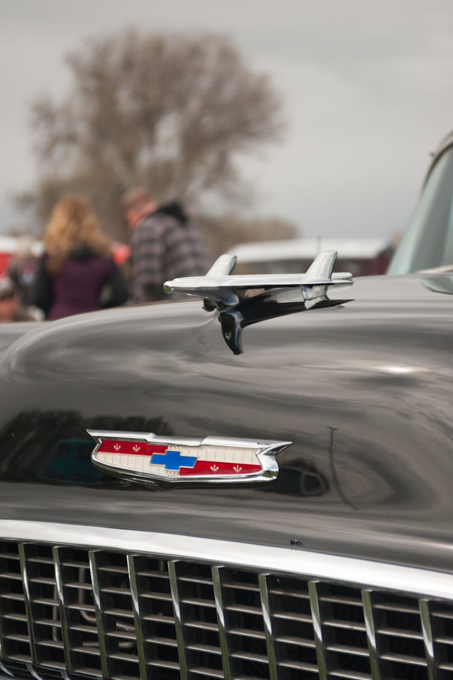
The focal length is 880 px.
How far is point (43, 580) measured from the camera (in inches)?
63.4

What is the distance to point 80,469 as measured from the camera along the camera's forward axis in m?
1.62

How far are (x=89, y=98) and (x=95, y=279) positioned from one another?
1637 inches

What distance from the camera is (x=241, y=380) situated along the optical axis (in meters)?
1.49

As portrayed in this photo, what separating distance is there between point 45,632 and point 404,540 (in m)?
0.75

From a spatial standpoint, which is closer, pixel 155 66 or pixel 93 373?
pixel 93 373

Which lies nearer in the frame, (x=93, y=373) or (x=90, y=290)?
(x=93, y=373)

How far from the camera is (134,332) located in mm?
1712

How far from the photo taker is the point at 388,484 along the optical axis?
1.33 metres

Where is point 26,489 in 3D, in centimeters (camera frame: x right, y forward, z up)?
(-38, 168, -29)

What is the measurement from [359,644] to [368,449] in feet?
0.98

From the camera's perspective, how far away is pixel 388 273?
3008 mm

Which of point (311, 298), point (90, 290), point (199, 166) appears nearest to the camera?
point (311, 298)

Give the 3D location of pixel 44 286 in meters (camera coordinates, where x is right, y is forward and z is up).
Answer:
(-1.25, 6.08, 0.37)

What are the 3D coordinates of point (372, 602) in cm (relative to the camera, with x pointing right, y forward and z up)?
(21, 127, -38)

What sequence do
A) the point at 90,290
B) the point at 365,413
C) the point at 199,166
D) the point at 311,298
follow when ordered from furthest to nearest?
the point at 199,166
the point at 90,290
the point at 311,298
the point at 365,413

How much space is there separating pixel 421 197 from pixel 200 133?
142 ft

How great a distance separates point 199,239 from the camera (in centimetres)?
614

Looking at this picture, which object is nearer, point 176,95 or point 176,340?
point 176,340

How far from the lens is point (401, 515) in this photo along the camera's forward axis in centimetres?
130

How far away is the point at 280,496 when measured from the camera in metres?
1.40

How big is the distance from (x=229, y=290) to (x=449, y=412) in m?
0.46

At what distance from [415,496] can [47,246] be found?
500 centimetres
